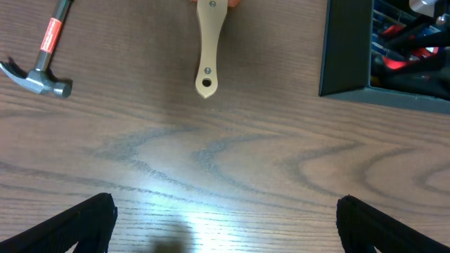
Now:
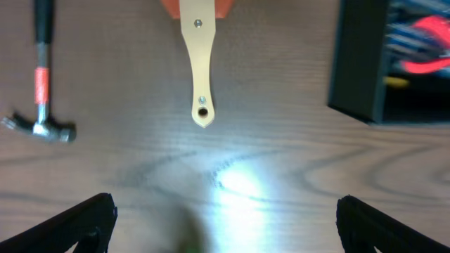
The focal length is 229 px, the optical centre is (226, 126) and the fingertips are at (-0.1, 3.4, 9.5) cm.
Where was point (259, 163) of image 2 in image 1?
[255, 147]
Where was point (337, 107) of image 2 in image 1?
[327, 93]
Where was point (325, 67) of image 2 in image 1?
[316, 61]
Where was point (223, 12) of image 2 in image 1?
[234, 2]
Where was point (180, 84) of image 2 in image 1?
[186, 58]
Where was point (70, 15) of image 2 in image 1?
out of view
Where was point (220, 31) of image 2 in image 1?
[229, 18]
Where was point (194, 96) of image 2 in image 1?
[200, 67]
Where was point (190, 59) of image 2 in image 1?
[201, 32]
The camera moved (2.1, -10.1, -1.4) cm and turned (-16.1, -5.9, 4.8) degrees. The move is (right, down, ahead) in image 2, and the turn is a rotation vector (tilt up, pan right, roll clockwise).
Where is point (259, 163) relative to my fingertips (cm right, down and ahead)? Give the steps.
In image 1: (255, 147)
Lens distortion: small
Without the rotation = (255, 147) rotated by (16.1, 5.9, -4.8) degrees = (279, 78)
Parallax in y = 78 − 163 = -85 px
Pixels from centre = 78 − 126 = -48 px
Depth = (focal length × move down − pixels from centre × move ahead) ÷ parallax = (229 × (-10.1) − (-48) × (-1.4)) ÷ (-85) = (-2312.9 − 67.2) ÷ (-85) = -2380.1 ÷ (-85) = 28.0 cm
Right of the camera = (x − centre x) × depth ÷ focal length = (259 − 226) × 28.0 ÷ 229 = 4.0 cm
Down from the camera = (y − centre y) × depth ÷ focal length = (163 − 126) × 28.0 ÷ 229 = 4.5 cm
Offset = (right, down, depth) − fingertips = (4.0, 4.5, 28.0) − (-0.1, 3.4, 9.5) = (4.1, 1.1, 18.5) cm
If I closed now, would that point be between the fingertips? no
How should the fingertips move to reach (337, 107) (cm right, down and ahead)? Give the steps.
In image 1: (327, 93)
Lens distortion: small
Without the rotation = (327, 93) rotated by (16.1, 5.9, -4.8) degrees = (362, 7)
Parallax in y = 7 − 107 = -100 px
Pixels from centre = 7 − 126 = -119 px
Depth = (focal length × move down − pixels from centre × move ahead) ÷ parallax = (229 × (-10.1) − (-119) × (-1.4)) ÷ (-100) = (-2312.9 − 166.6) ÷ (-100) = -2479.5 ÷ (-100) = 24.8 cm
Right of the camera = (x − centre x) × depth ÷ focal length = (337 − 226) × 24.8 ÷ 229 = 12.0 cm
Down from the camera = (y − centre y) × depth ÷ focal length = (107 − 126) × 24.8 ÷ 229 = -2.1 cm
Offset = (right, down, depth) − fingertips = (12.0, -2.1, 24.8) − (-0.1, 3.4, 9.5) = (12.1, -5.5, 15.3) cm
If I closed now, would that point be between the fingertips? no
